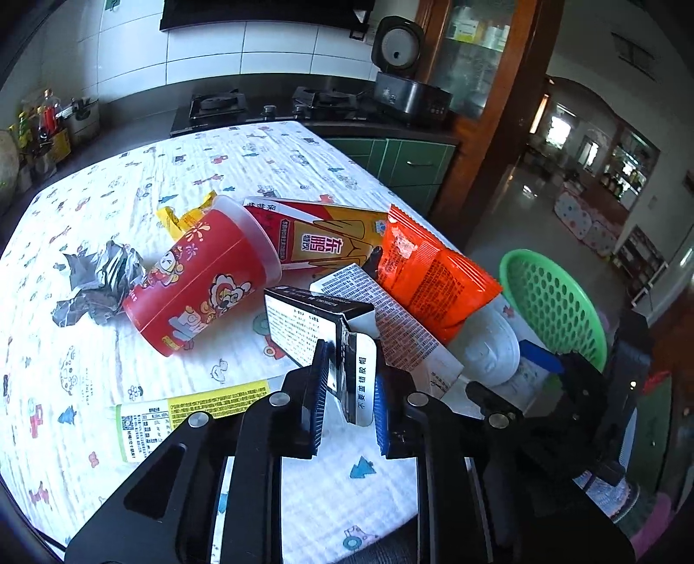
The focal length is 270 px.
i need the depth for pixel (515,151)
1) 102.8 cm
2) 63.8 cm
1) 102.8 cm
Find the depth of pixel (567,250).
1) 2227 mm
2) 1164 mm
1) 2227 mm
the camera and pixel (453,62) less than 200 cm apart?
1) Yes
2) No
1) Yes
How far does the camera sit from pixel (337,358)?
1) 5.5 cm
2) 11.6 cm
2) 11.6 cm
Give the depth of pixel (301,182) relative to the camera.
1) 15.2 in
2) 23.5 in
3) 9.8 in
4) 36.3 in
1) 15.2 in
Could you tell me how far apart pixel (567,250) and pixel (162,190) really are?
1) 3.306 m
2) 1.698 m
1) 3.306 m
